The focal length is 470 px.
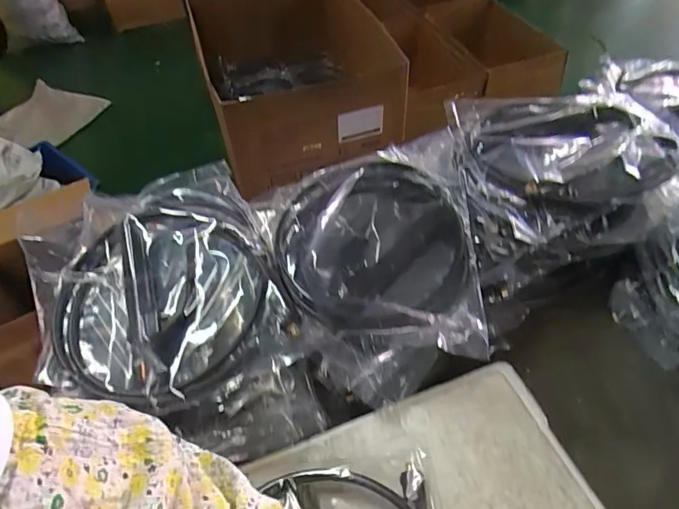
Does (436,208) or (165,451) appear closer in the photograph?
(165,451)

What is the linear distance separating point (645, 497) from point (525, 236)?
27.8cm

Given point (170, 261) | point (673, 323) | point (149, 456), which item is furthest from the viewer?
point (673, 323)

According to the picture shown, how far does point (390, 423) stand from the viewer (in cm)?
47.8

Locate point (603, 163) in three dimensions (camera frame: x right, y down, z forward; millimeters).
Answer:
(312, -108, 556)

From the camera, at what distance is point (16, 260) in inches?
49.81

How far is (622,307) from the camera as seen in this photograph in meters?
0.600

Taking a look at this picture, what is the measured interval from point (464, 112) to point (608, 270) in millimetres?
295

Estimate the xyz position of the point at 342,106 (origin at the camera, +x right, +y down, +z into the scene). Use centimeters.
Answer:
(0.7, -44.5, 140.1)

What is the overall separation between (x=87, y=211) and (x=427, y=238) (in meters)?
0.404

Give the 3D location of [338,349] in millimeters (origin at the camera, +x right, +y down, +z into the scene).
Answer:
(-2, 97, 476)

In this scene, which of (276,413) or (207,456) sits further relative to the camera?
(276,413)

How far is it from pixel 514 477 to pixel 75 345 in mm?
444

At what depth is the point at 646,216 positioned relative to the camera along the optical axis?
1.868 ft

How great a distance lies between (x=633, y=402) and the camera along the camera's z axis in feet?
1.847

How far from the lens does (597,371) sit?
592mm

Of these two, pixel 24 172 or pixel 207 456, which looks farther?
pixel 24 172

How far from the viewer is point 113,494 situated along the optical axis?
241 millimetres

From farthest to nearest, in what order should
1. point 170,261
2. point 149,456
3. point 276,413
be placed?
1. point 170,261
2. point 276,413
3. point 149,456

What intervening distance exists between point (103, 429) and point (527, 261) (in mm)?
514

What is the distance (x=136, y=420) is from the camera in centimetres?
27.4

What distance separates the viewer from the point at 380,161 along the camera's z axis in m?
0.606

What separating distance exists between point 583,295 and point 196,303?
0.495 m
